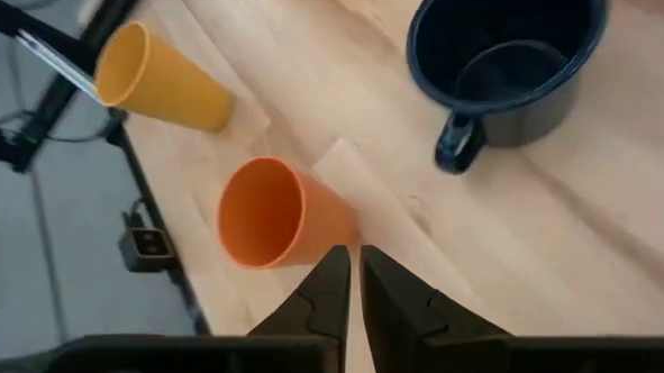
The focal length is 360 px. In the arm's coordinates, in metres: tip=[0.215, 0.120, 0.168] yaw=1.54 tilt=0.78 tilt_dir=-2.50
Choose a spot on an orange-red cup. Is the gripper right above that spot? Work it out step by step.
Orange-red cup: at (265, 212)
Going straight down, the gripper lands at: (472, 269)
Error right in the image ≈ -0.145 m
Error up in the image ≈ 0.047 m
Image right, in the arm's axes = (cos(yaw), sin(yaw)) = (cos(1.54), sin(1.54)) = (0.031, 1.000)
Image up, in the arm's axes = (-sin(yaw), cos(yaw)) = (-1.000, 0.031)
Move = error right * image right + error up * image up = -0.145 * (0.031, 1.000) + 0.047 * (-1.000, 0.031) = (-0.051, -0.144) m
Target = tip + move = (0.215, 0.120) + (-0.051, -0.144) = (0.164, -0.024) m
Distance to move = sqrt((-0.051)^2 + (-0.144)^2) = 0.153 m
Lined up (within 0.02 m)? 0.153 >= 0.02, so no
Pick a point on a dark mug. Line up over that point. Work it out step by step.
Dark mug: at (507, 60)
Going straight down, the gripper lands at: (472, 269)
Error right in the image ≈ 0.040 m
Error up in the image ≈ 0.157 m
Image right, in the arm's axes = (cos(yaw), sin(yaw)) = (cos(1.54), sin(1.54)) = (0.031, 1.000)
Image up, in the arm's axes = (-sin(yaw), cos(yaw)) = (-1.000, 0.031)
Move = error right * image right + error up * image up = 0.040 * (0.031, 1.000) + 0.157 * (-1.000, 0.031) = (-0.156, 0.045) m
Target = tip + move = (0.215, 0.120) + (-0.156, 0.045) = (0.059, 0.165) m
Distance to move = sqrt((-0.156)^2 + 0.045^2) = 0.162 m
Lined up to begin with (within 0.02 m)? 0.162 >= 0.02, so no
